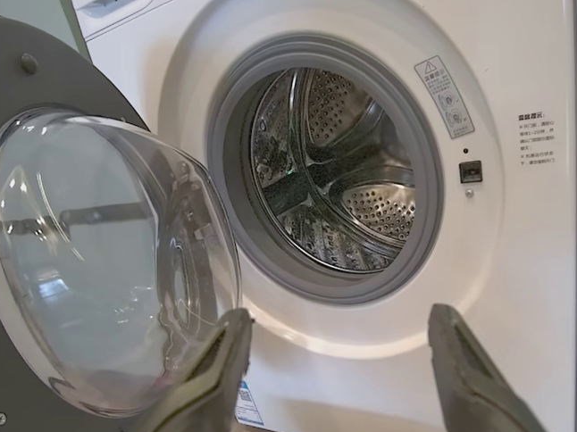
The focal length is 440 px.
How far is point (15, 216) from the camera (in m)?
0.286
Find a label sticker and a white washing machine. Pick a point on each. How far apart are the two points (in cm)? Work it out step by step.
Label sticker: pixel (430, 69), depth ≈ 42.7 cm
White washing machine: pixel (347, 58), depth ≈ 45.3 cm
Offset in the image plane ≈ 8.3 cm
Depth offset = 45.3 - 42.7 = 2.6 cm
Distance = sqrt(offset in the image plane^2 + depth offset^2) = sqrt(8.3^2 + 2.6^2) = 8.7 cm
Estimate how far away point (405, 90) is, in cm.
44.7
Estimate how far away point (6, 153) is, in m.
0.289
